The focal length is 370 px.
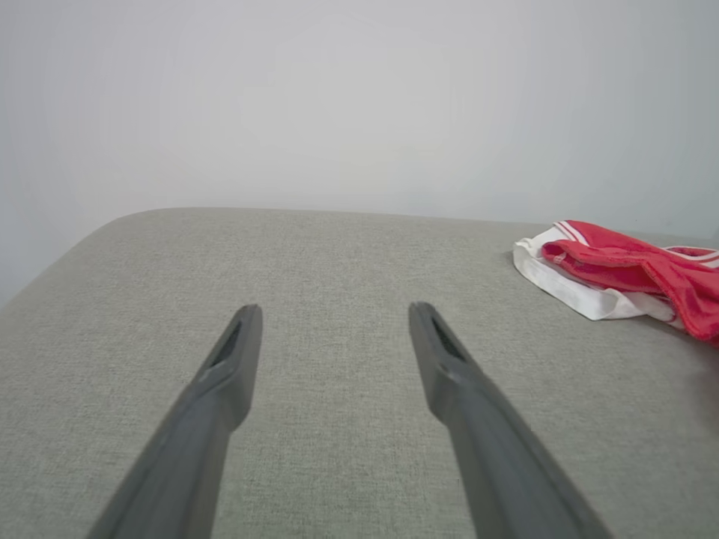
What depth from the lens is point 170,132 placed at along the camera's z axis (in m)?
0.535

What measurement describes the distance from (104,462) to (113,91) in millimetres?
518

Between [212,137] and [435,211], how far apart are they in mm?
377

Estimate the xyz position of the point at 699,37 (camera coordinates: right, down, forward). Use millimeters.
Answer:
(488, -332, 521)

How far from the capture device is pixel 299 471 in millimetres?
203

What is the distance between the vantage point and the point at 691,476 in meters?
0.215

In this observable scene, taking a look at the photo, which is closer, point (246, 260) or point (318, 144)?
point (246, 260)

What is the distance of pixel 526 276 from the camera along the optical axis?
361mm

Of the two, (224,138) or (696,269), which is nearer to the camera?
(696,269)

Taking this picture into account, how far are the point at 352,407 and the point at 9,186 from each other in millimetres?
692

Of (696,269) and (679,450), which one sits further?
(696,269)

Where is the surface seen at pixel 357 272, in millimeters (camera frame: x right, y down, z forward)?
(-3, 3, 354)

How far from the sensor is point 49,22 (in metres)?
0.445

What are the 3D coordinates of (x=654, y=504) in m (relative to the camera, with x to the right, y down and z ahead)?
(0.158, 0.127, 0.203)

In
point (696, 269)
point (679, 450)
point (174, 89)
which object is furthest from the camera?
point (174, 89)

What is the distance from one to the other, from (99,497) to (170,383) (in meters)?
0.072

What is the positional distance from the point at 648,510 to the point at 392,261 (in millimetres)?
252

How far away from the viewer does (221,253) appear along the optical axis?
379mm

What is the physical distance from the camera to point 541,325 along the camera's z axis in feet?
0.999

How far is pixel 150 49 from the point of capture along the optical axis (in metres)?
0.473

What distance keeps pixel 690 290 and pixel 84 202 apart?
77.5 centimetres

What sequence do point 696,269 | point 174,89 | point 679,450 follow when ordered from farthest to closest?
1. point 174,89
2. point 696,269
3. point 679,450

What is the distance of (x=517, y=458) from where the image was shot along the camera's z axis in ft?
0.207
